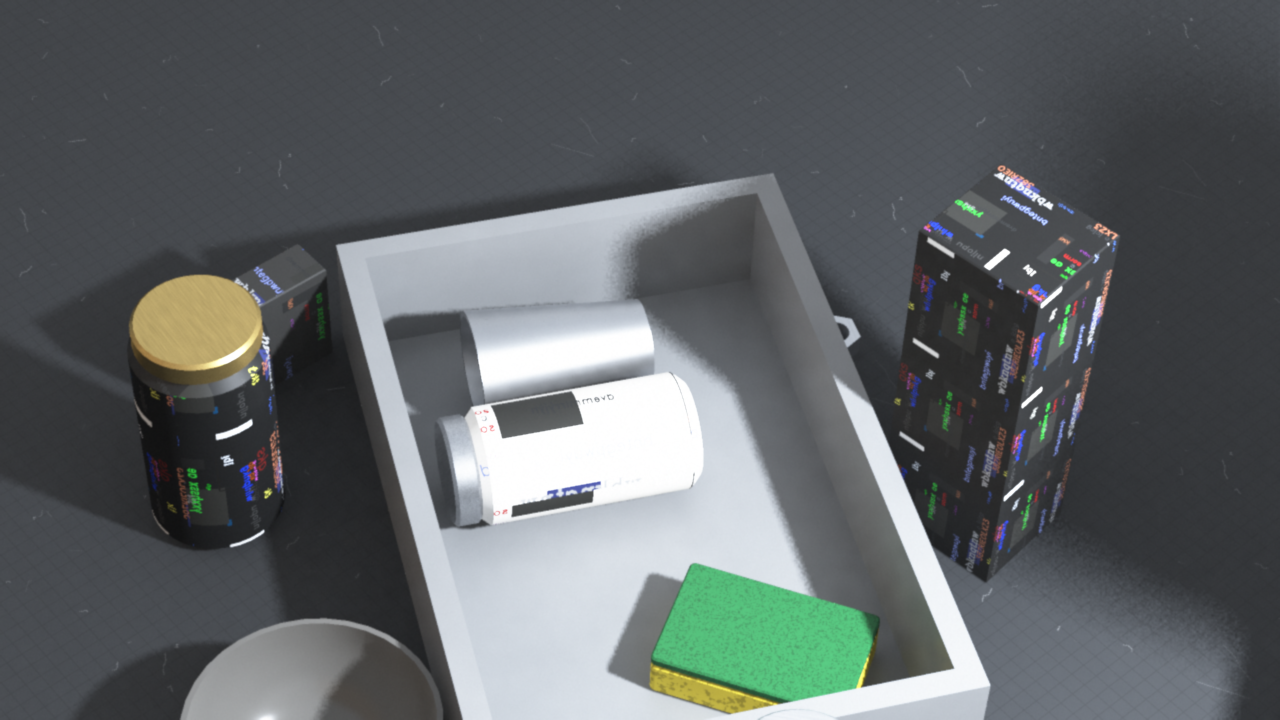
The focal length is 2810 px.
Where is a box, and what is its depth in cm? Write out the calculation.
Location: (997, 365)
Edge pixels: (902, 353), (1085, 393)
Span in the image = √((1085 − 902)² + (393 − 353)²) = 187 px
Actual span ≈ 10.2 cm
Distance from the camera = focal length × actual span / span in the image = 2810 × 10.2 / 187 = 153.3 cm
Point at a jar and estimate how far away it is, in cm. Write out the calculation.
Location: (569, 450)
Edge pixels: (439, 473), (698, 426)
Span in the image = √((698 − 439)² + (473 − 426)²) = 263 px
Actual span ≈ 14.3 cm
Distance from the camera = focal length × actual span / span in the image = 2810 × 14.3 / 263 = 152.8 cm
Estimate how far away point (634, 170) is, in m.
1.76
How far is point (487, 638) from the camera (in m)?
1.51
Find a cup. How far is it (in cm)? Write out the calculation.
Location: (553, 348)
Edge pixels: (550, 305), (564, 390)
Span in the image = √((564 − 550)² + (390 − 305)²) = 86 px
Actual span ≈ 4.9 cm
Distance from the camera = focal length × actual span / span in the image = 2810 × 4.9 / 86 = 160.1 cm
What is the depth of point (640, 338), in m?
1.59
